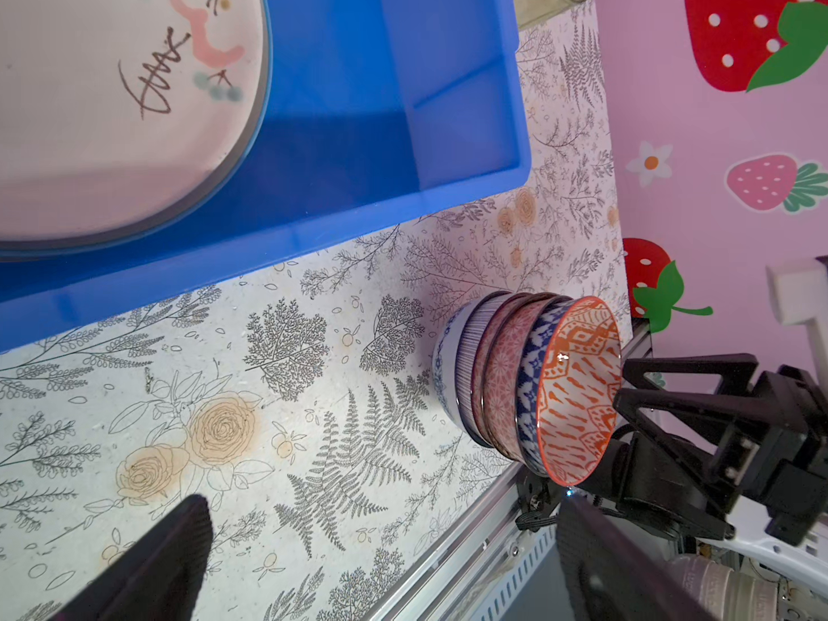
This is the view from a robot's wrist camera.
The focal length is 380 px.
> If the goal is to move the gripper away from the orange-patterned ceramic bowl at (x=581, y=366), is the correct sideways direction left or right?
left
> For moving the cream floral plate at (x=63, y=73) to the orange-patterned ceramic bowl at (x=581, y=366), state the direction in the image: up or down.
down
> As seen from the wrist camera, should the cream floral plate at (x=63, y=73) be pushed left or right so that it lines up with the gripper?
right
> Would you say the cream floral plate at (x=63, y=73) is closer to the viewer than the orange-patterned ceramic bowl at (x=581, y=366), or farther from the viewer?
closer
